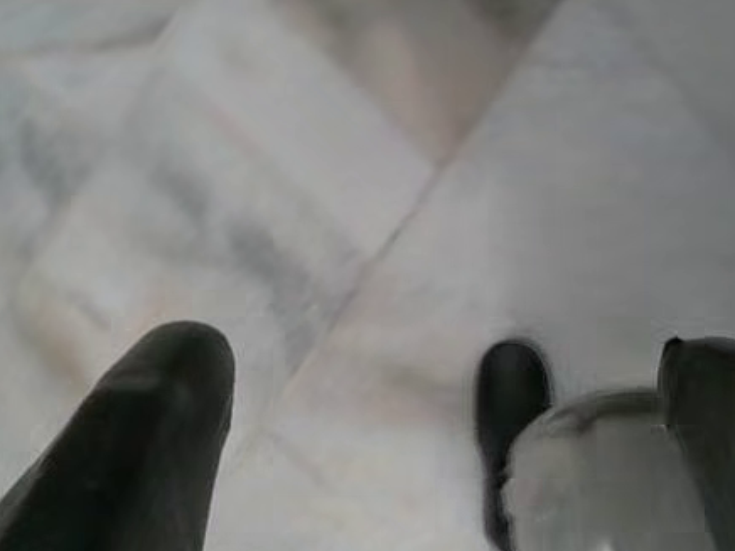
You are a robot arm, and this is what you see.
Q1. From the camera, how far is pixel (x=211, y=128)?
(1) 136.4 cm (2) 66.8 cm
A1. (2) 66.8 cm

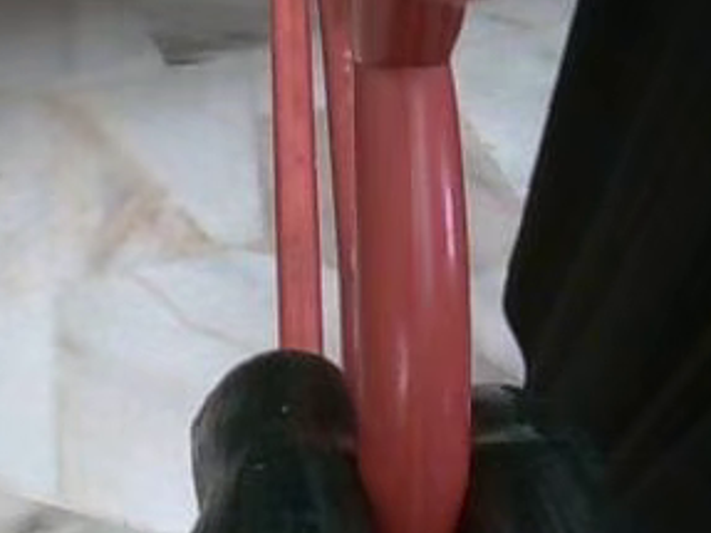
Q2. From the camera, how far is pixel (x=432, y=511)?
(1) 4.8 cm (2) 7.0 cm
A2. (2) 7.0 cm

